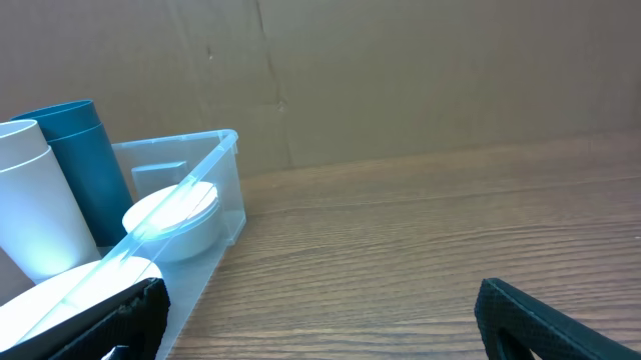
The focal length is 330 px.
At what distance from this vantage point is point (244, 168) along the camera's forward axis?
65.7 cm

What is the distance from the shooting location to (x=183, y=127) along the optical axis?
24.62 inches

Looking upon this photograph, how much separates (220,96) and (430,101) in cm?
38.1

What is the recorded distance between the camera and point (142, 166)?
49.4cm

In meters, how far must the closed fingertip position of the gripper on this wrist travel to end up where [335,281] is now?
0.271

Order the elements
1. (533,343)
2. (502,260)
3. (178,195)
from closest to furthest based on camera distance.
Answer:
(533,343) < (178,195) < (502,260)

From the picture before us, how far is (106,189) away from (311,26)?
0.401 metres

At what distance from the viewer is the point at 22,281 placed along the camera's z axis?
443 mm

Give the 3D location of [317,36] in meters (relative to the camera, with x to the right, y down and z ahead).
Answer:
(0.001, -0.240, 0.545)

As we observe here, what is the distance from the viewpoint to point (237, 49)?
560 mm

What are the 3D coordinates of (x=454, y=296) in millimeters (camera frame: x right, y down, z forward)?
(131, 113, 310)

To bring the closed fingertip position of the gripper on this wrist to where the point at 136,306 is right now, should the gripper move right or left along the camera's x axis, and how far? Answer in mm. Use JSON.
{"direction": "left", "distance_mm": 45}

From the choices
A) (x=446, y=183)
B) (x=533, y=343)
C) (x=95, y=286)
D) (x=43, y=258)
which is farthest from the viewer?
(x=446, y=183)

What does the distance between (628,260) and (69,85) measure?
2.801 feet

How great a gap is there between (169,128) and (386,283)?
1.655 feet

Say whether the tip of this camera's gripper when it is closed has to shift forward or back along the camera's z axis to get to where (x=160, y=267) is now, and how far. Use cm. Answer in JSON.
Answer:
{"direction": "forward", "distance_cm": 19.1}

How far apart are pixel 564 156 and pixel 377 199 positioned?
12.59 inches

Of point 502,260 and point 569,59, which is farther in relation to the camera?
point 569,59

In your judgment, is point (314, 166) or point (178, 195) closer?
point (178, 195)

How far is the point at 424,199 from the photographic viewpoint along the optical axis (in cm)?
47.4

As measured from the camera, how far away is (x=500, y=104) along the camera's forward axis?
22.75 inches

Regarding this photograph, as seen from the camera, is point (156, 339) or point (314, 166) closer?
point (156, 339)

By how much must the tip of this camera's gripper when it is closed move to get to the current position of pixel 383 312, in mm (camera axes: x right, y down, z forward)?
(62, 92, 212)

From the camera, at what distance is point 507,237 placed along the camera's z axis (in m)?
0.373

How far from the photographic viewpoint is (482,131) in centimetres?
60.1

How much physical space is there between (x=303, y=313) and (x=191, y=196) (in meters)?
0.163

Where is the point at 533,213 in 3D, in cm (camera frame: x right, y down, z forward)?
(27.0, 4.4, 40.3)
